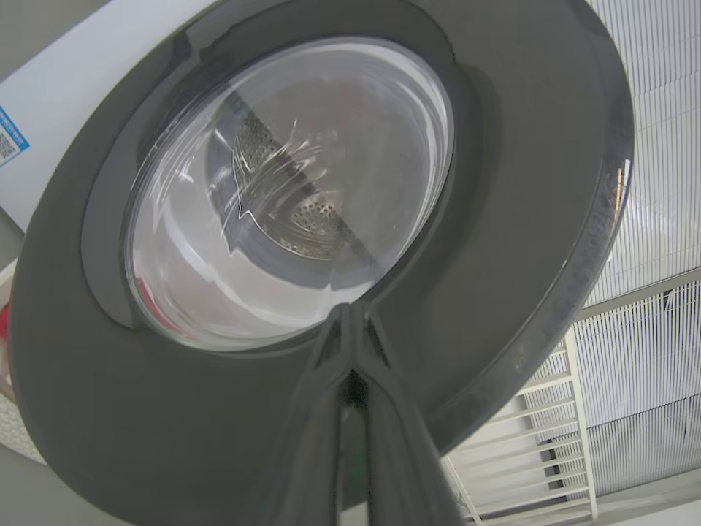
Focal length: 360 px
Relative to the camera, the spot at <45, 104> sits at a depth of 45 centimetres.
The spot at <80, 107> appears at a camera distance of 45 centimetres.
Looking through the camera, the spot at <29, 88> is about 44 centimetres away.
